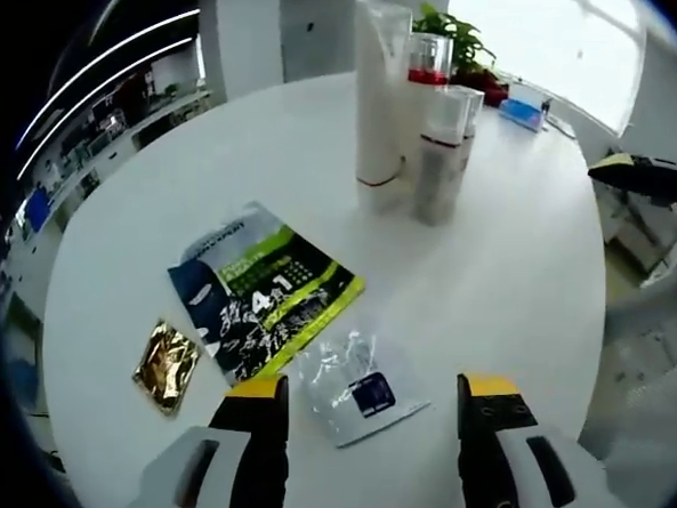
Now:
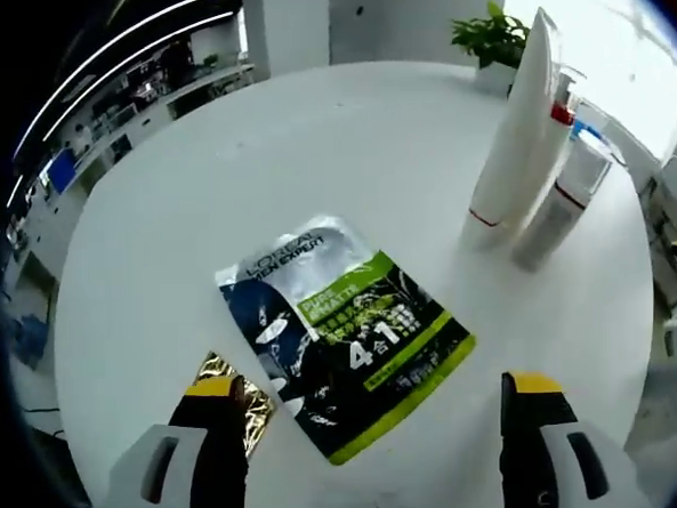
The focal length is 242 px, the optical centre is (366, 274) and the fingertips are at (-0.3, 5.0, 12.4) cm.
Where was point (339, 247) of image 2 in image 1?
[254, 227]
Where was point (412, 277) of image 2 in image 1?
[309, 241]
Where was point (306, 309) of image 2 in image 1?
[224, 274]
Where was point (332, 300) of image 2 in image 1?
[244, 264]
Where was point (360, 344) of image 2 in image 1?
[260, 292]
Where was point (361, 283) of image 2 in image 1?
[267, 250]
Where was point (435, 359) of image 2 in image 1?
[324, 299]
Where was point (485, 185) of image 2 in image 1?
[359, 150]
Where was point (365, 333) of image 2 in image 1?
[265, 284]
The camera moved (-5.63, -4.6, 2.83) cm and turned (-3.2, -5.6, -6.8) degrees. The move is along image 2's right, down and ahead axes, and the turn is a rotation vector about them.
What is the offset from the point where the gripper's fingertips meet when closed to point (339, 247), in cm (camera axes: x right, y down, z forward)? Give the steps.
In image 1: (254, 227)
Lens distortion: too large to triangulate
Estimated depth ≈ 18.4 cm
Right of the camera = (x - centre x) · depth / focal length = (339 - 366) · 18.4 / 242 = -2.1 cm
Down from the camera = (y - centre y) · depth / focal length = (247 - 274) · 18.4 / 242 = -2.1 cm
Offset = (right, down, depth) - fingertips = (-2.1, -2.1, 18.4) - (-0.3, 5.0, 12.4) = (-1.8, -7.1, 6.0) cm
Between the fingers? no
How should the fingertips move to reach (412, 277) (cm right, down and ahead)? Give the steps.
In image 1: (309, 241)
Lens distortion: small
With the camera's turn undone = (309, 241) rotated by (3.2, 5.6, 6.8) degrees = (338, 223)
Disparity in x = 338 - 412 = -74 px
Pixels from centre = 338 - 366 = -28 px
Depth = (focal length · move right - pixels from centre · move ahead) / disparity = (242 · (-5.63) - (-28) · 2.83) / (-74) = (-1362.46 - (-79.24)) / (-74) = -1283.22 / (-74) = 17.3 cm
Right of the camera = (x - centre x) · depth / focal length = (412 - 366) · 17.3 / 242 = 3.3 cm
Down from the camera = (y - centre y) · depth / focal length = (277 - 274) · 17.3 / 242 = 0.2 cm
Offset = (right, down, depth) - fingertips = (3.3, 0.2, 17.3) - (-0.3, 5.0, 12.4) = (3.6, -4.8, 4.9) cm
Between the fingers? no
